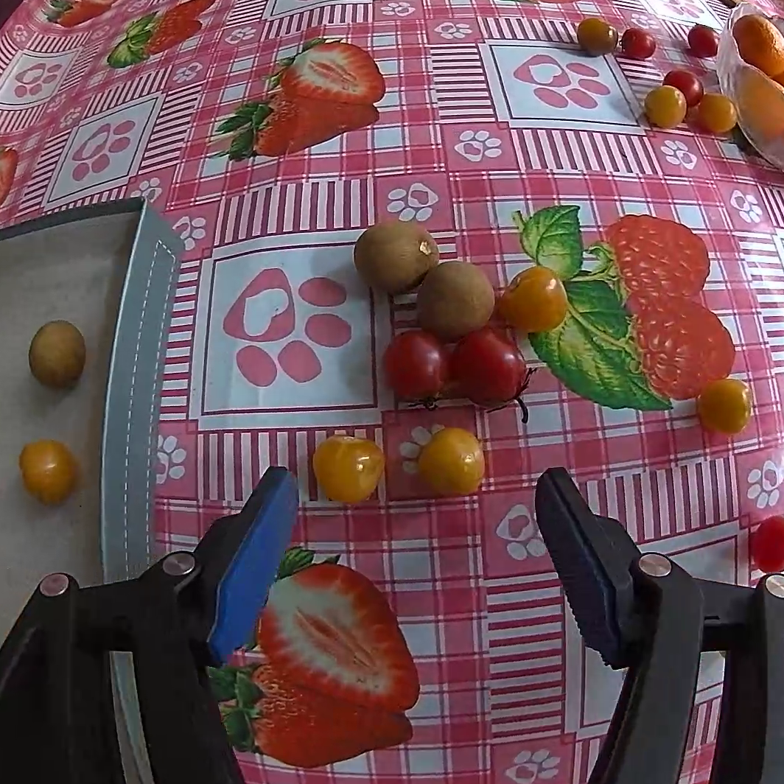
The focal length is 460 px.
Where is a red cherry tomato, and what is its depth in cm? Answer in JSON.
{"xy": [415, 359], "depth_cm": 13.3}
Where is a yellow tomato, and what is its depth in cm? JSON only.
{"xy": [345, 463], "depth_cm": 12.7}
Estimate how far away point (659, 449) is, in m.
0.138
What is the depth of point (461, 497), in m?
0.138
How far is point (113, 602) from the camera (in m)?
0.061
